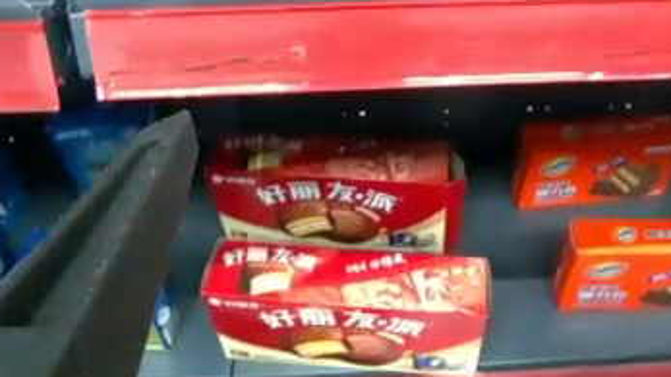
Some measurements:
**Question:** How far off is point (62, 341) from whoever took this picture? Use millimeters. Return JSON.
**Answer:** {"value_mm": 77}

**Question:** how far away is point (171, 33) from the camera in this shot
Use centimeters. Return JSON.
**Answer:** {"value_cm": 28.9}

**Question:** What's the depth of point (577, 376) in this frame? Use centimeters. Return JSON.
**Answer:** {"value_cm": 59.1}

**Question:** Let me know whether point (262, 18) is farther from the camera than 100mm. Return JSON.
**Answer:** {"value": true}

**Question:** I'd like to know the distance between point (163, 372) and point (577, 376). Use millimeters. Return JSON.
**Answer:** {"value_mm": 388}

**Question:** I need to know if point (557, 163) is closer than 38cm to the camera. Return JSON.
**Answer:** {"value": false}

